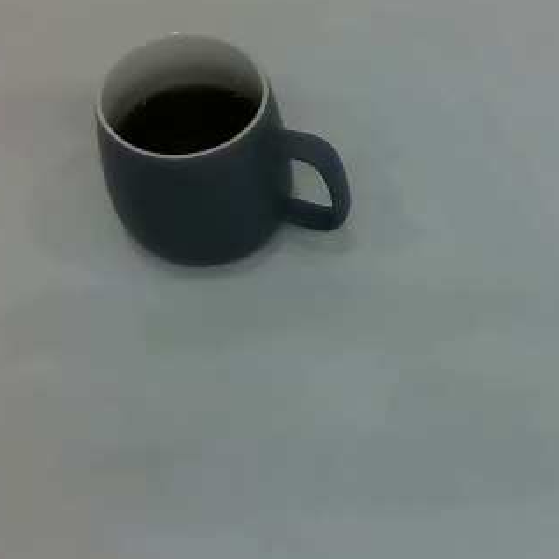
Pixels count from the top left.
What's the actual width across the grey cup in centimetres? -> 9.0 cm
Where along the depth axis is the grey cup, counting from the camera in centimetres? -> 50.8 cm
